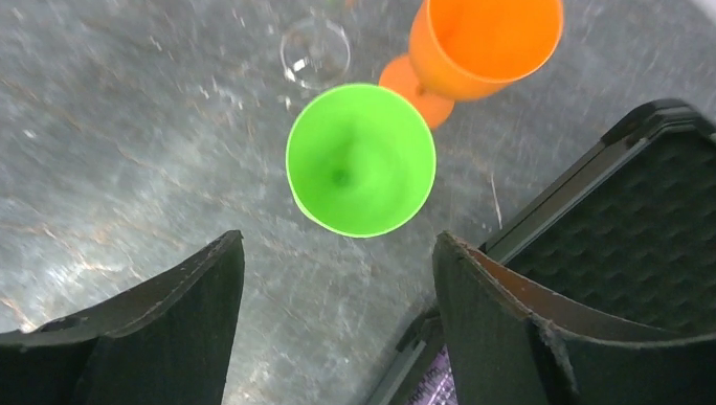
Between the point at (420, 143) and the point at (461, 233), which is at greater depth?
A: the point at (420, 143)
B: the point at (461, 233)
B
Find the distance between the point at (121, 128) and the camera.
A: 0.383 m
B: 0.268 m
A
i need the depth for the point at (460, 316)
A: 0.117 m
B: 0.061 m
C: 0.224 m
A
